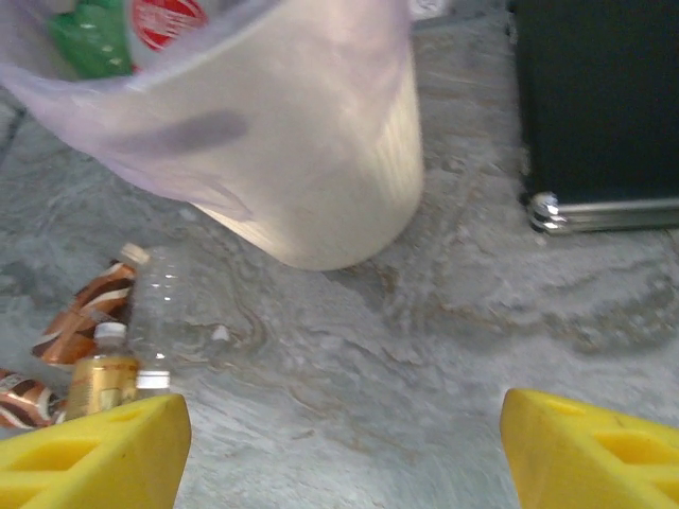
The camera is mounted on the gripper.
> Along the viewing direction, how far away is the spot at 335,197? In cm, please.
I'd estimate 30.9 centimetres.
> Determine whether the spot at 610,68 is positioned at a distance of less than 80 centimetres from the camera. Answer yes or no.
Yes
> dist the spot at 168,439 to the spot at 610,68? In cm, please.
They're about 45.7 centimetres apart.
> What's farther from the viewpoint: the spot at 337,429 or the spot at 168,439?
The farther one is the spot at 337,429.
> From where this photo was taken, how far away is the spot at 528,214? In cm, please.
41.1 centimetres from the camera.
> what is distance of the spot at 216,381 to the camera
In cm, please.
44.9 centimetres or so.
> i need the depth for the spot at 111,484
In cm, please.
It's roughly 6.5 centimetres from the lens.
